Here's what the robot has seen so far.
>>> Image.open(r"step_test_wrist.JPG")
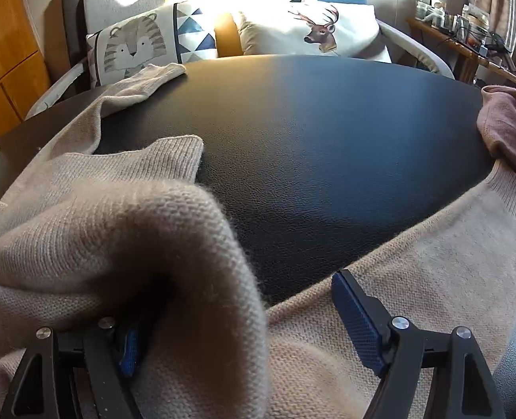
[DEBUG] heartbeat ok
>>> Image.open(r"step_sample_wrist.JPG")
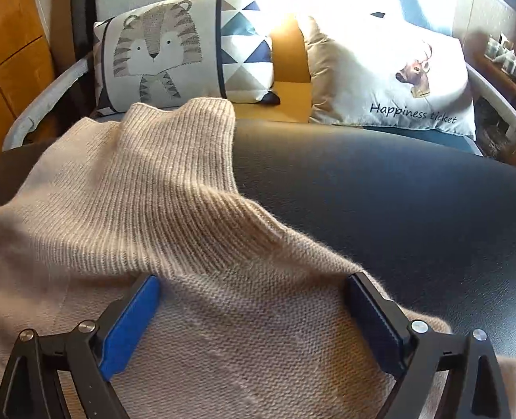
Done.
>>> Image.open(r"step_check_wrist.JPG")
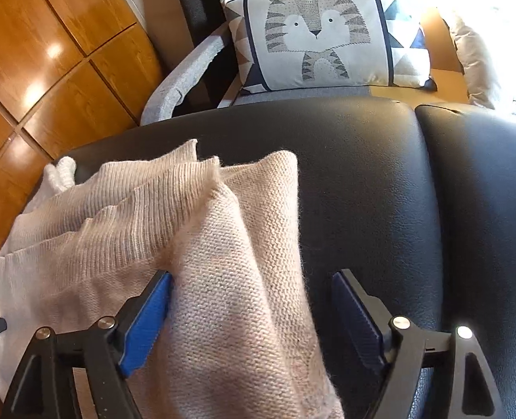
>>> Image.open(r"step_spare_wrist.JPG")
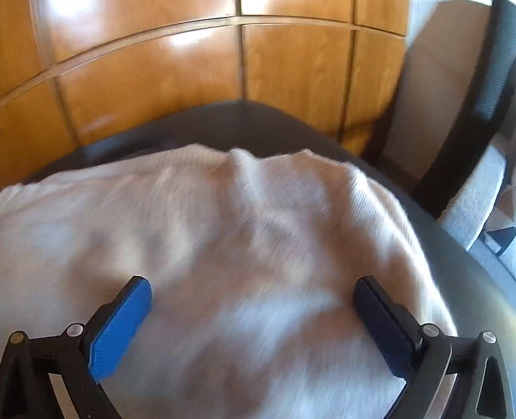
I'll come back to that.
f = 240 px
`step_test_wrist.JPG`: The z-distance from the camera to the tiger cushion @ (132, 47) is 60.4 cm.
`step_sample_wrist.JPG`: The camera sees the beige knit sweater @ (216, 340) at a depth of 9.7 cm.
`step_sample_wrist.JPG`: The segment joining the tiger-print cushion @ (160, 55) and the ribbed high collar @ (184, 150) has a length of 47.3 cm.
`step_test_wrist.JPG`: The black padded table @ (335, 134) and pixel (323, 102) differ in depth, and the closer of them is the black padded table @ (335, 134).
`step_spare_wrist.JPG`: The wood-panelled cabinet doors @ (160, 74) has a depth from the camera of 41.5 cm.
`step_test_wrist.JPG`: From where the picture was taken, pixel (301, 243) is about 15.8 cm away.
